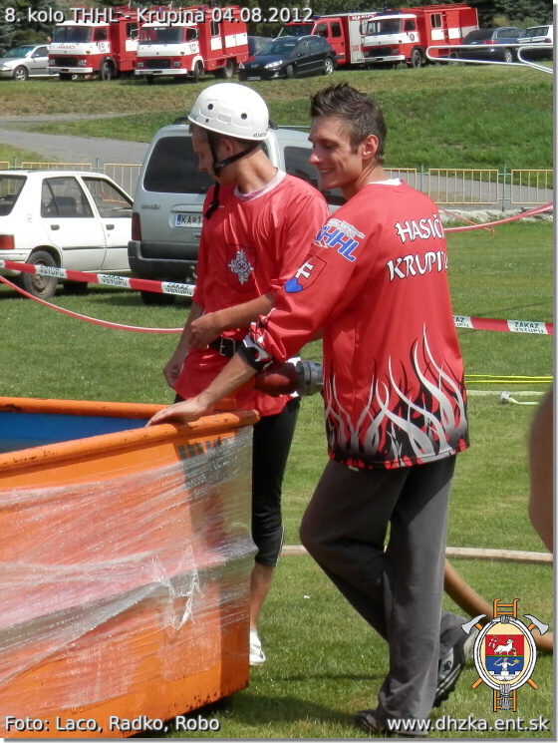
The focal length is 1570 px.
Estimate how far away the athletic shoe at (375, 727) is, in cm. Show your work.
Edges: (358, 712), (416, 738)
Physical size parallel to the image plane ≈ 17.5 cm
Size in the image = √((416 − 358)² + (738 − 712)²) = 64 px
Depth = focal length × physical size / size in the image = 1570 × 17.5 / 64 = 429.3 cm
